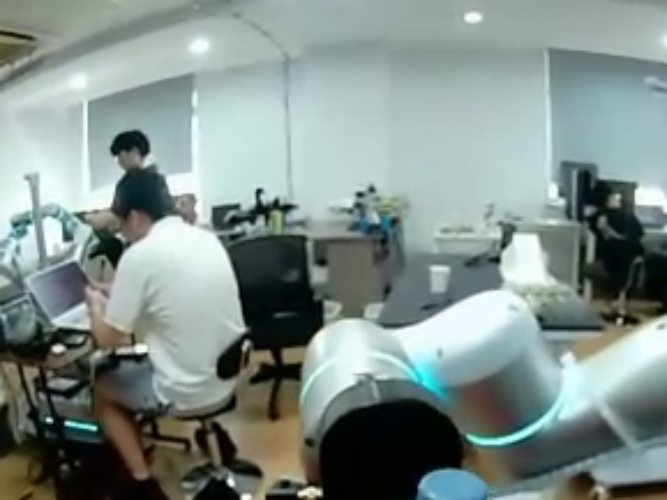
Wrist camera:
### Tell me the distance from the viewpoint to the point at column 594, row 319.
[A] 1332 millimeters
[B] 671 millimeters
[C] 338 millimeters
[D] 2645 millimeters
A

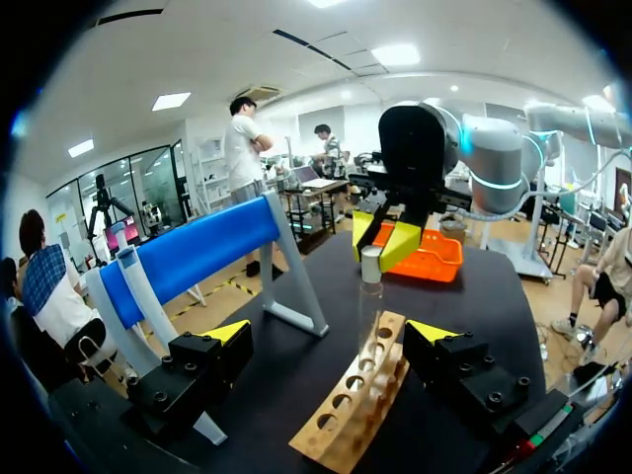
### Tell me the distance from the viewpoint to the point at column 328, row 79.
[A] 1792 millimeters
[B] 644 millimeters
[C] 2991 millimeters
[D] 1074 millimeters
C

